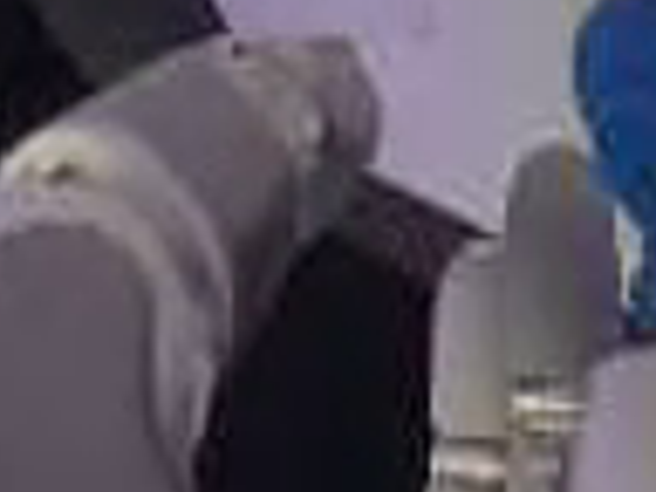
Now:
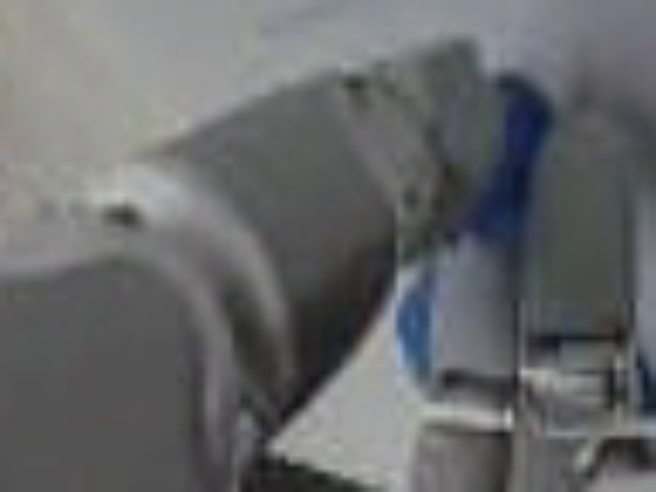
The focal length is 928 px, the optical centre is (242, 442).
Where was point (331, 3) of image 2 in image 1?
out of view
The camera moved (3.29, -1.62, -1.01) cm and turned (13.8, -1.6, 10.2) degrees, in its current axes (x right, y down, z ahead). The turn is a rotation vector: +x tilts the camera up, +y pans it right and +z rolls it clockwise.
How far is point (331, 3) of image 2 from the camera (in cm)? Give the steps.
Match in image 1: out of view, so can't triangulate
Depth by eye ≈ 14.6 cm
